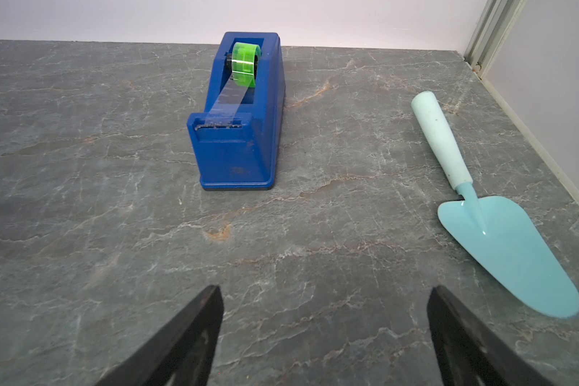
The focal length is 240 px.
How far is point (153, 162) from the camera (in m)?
0.230
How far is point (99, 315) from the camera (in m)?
0.151
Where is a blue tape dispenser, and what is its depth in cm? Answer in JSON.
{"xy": [235, 129], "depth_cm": 17.1}
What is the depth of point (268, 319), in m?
0.151
